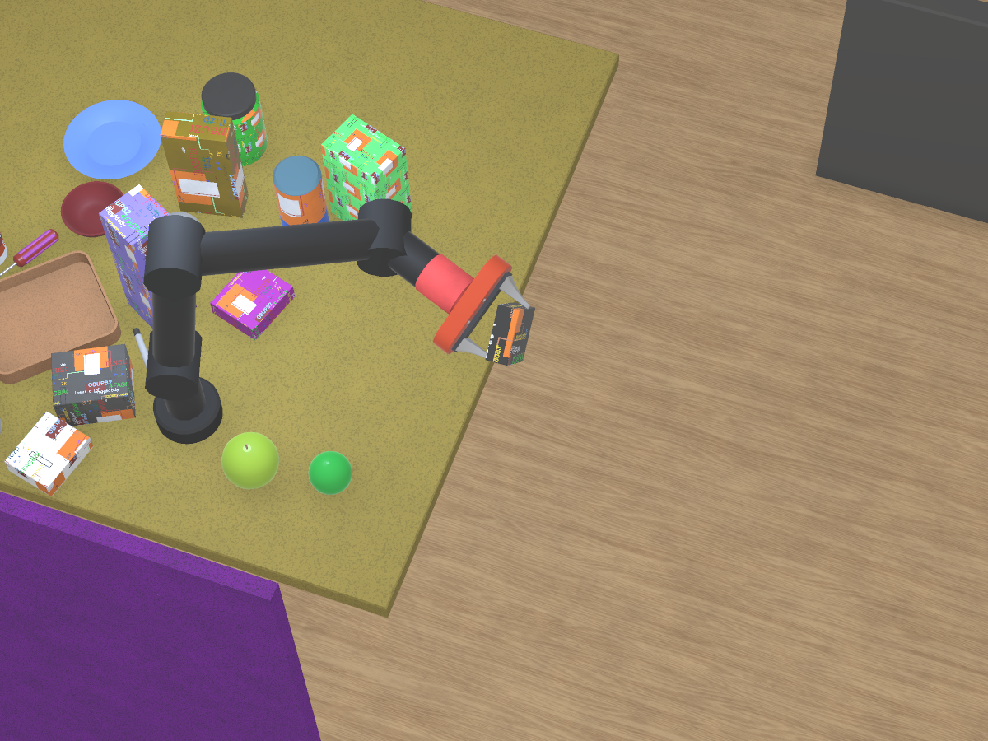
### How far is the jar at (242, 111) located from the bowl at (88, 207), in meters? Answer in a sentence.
A string stretched from the jar at (242, 111) to the bowl at (88, 207) would measure 0.3 m.

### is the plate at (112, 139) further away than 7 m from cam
No

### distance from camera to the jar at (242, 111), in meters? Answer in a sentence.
The depth of the jar at (242, 111) is 3.0 m.

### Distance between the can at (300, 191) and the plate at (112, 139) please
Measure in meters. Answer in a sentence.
The 3D distance between the can at (300, 191) and the plate at (112, 139) comes to 0.4 m.

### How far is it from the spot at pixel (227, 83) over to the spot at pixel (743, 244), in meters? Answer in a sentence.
The distance of the spot at pixel (227, 83) from the spot at pixel (743, 244) is about 1.3 m.

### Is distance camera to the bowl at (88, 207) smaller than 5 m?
Yes

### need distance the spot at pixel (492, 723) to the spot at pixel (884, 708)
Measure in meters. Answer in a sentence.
The spot at pixel (492, 723) and the spot at pixel (884, 708) sit about 0.6 m from each other.

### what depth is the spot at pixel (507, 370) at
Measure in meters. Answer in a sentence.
The depth of the spot at pixel (507, 370) is 3.8 m.

